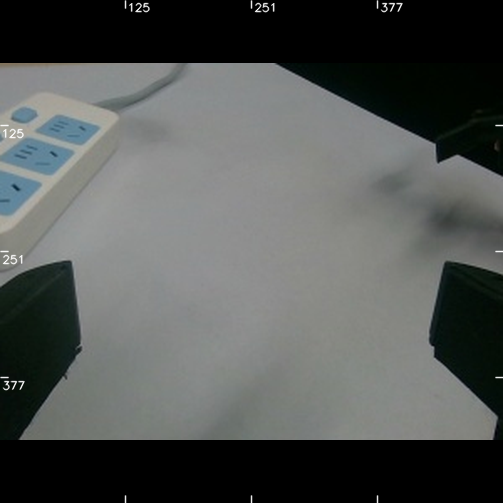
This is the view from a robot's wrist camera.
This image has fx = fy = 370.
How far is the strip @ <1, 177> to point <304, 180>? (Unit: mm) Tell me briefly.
Straight-line distance, the strip @ <1, 177> to point <304, 180>: 255 millimeters.
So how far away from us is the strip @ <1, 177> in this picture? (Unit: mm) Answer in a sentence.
Along the camera's viewing axis, the strip @ <1, 177> is 192 millimeters out.
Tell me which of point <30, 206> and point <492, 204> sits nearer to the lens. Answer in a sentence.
Between point <492, 204> and point <30, 206>, the nearer to the camera turns out to be point <30, 206>.
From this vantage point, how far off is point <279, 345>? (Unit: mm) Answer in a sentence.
From the lens, point <279, 345> is about 211 millimeters away.
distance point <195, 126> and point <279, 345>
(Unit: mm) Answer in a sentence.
The distance from point <195, 126> to point <279, 345> is 259 millimeters.
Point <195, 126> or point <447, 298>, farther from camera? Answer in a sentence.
Between point <195, 126> and point <447, 298>, the one lying at greater depth is point <195, 126>.
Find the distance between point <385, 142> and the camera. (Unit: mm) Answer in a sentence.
Judging by eye, point <385, 142> is 498 millimeters from the camera.
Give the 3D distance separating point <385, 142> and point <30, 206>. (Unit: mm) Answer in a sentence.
From point <385, 142> to point <30, 206> it is 446 millimeters.
